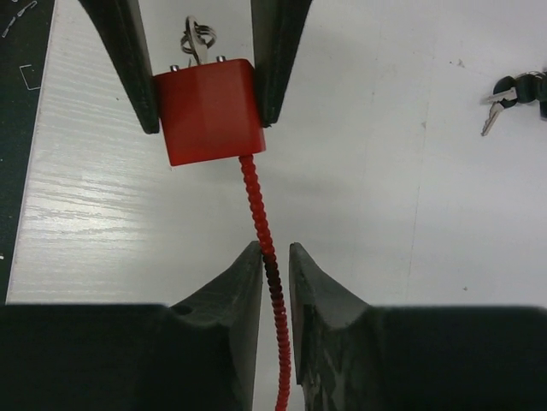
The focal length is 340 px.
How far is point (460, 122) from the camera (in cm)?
25.4
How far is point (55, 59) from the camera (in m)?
0.169
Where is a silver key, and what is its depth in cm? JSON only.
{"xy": [497, 109], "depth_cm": 26.3}
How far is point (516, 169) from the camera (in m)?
0.274
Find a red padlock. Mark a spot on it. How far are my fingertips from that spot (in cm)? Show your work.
Where the fingertips would meet: at (275, 251), depth ≈ 14.9 cm
Red padlock: at (209, 116), depth ≈ 10.7 cm
Ahead = object depth - fingertip depth = 10.7 - 14.9 = -4.2 cm
Right of the fingertips ≈ -2.1 cm
Down from the fingertips ≈ -4.8 cm
Distance = √(ahead² + right² + down²) = √((-4.2)² + (-2.1)² + (-4.8)²) = 6.7 cm
